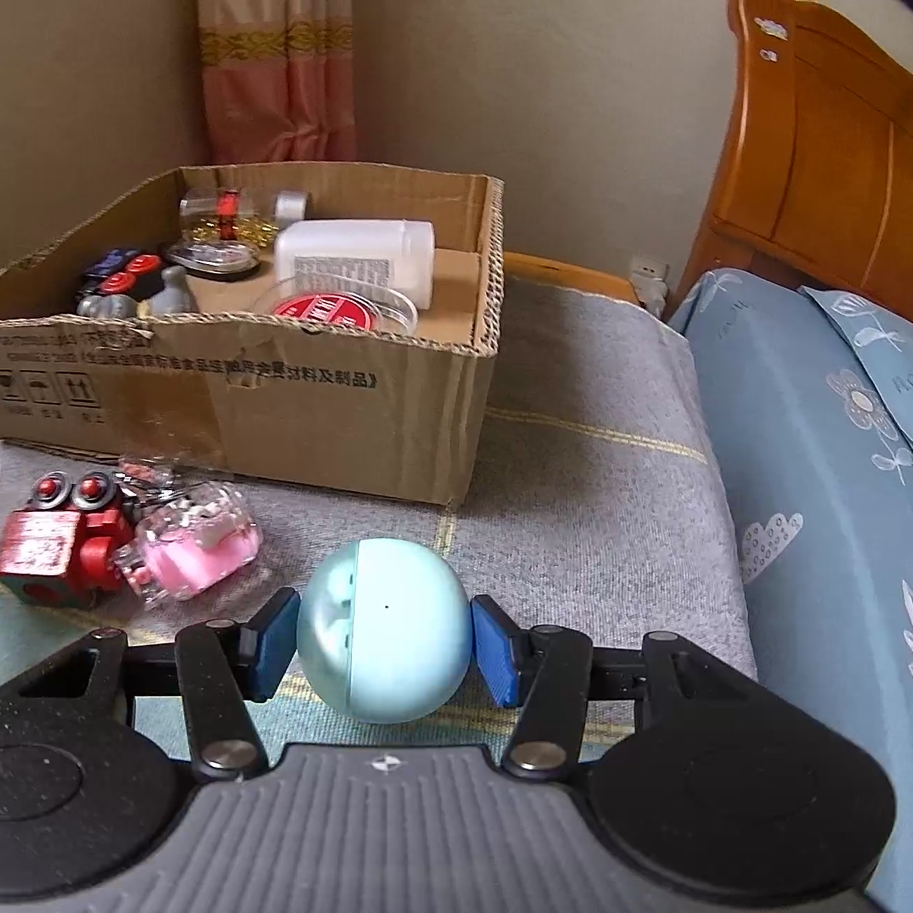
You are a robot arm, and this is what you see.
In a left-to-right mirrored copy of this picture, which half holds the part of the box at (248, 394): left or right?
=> right
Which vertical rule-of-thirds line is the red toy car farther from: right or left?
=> right
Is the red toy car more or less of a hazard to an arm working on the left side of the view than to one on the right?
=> more
